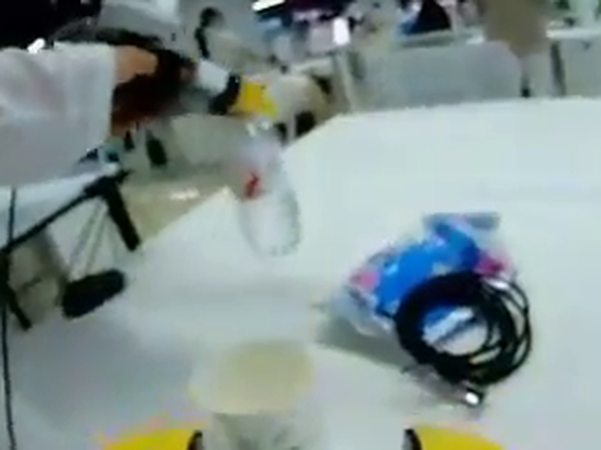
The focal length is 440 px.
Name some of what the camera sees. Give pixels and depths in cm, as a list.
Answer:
- bowl (255,395): 22.6 cm

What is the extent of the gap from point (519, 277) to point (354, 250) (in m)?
0.198

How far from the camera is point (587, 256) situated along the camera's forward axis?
0.369 metres

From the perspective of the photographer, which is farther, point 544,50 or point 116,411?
point 544,50

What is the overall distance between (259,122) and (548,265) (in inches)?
12.20

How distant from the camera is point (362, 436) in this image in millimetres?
269

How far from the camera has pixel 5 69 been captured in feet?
0.780

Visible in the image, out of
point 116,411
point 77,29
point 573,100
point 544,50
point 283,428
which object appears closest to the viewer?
point 283,428

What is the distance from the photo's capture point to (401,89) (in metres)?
1.245

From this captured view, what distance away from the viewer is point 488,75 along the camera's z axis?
1.109 metres

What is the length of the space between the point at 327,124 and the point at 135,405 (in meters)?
0.986

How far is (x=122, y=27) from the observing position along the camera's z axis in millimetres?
309

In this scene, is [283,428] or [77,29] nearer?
[283,428]

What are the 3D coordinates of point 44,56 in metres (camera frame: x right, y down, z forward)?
(-0.179, -0.119, 0.253)

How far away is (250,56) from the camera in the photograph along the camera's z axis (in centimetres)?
344.0

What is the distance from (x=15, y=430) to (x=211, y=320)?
0.797 ft

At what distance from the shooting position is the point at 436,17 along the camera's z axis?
2.517m

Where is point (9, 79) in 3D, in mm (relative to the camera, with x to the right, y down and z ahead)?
(-198, -101, 239)
